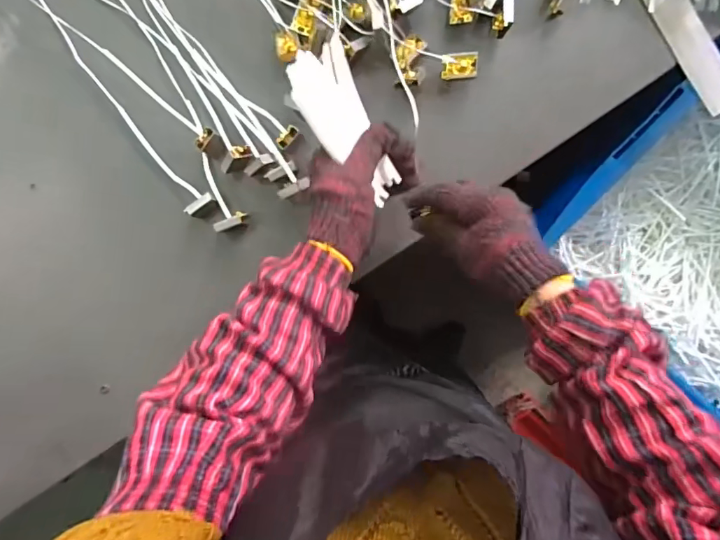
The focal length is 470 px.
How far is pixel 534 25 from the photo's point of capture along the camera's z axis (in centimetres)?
50.7

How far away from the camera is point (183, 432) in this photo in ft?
1.042

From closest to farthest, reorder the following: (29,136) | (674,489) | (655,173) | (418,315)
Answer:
1. (674,489)
2. (29,136)
3. (655,173)
4. (418,315)

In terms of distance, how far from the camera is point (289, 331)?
38.7 cm

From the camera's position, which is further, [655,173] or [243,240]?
[655,173]

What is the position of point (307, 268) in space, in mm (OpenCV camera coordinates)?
(-45, -1, 403)

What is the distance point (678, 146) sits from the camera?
0.733m

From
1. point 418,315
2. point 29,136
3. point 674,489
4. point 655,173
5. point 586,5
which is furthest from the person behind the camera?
point 418,315

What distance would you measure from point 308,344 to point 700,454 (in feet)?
0.928

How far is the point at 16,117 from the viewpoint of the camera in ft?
1.875

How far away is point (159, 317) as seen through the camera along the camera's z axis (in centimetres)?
83.9

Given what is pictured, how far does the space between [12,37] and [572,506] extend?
2.344 feet

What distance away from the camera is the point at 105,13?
524 mm

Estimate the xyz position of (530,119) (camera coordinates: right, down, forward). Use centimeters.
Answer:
(18.8, -16.7, 52.1)

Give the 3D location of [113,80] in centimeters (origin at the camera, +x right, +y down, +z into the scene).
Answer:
(-27.9, -21.4, 52.7)

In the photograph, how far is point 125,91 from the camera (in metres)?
0.526

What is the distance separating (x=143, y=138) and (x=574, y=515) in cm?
53.6

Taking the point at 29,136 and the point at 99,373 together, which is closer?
the point at 29,136

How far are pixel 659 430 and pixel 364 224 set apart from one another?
275mm

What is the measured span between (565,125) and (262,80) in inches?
13.39

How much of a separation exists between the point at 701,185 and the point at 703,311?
8.13 inches

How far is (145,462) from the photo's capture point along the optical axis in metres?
0.305
